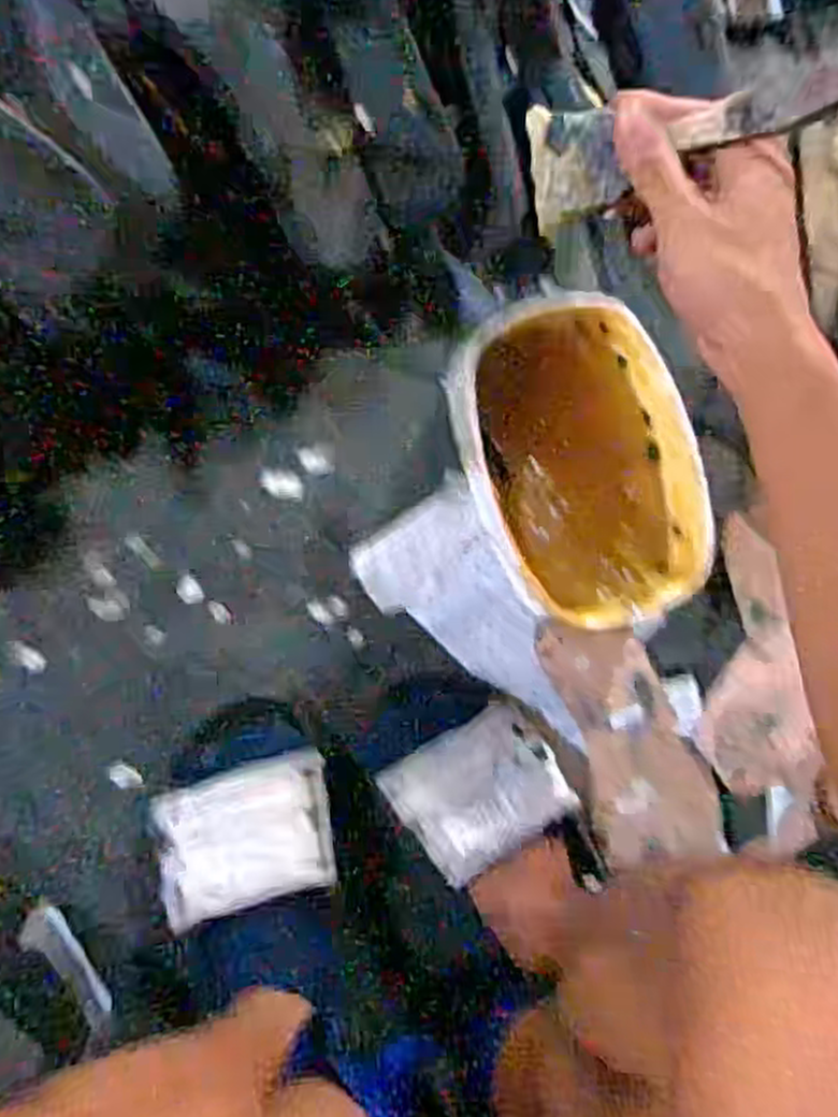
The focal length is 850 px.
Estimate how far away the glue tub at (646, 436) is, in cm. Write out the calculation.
Edge pixels: (519, 301), (646, 623)
Physical size ≈ 22.2 cm
Apparent size = √((646 - 519)² + (623 - 301)²) = 346 px
Distance from the camera = focal length · physical size / apparent size = 850 · 22.2 / 346 = 54.5 cm
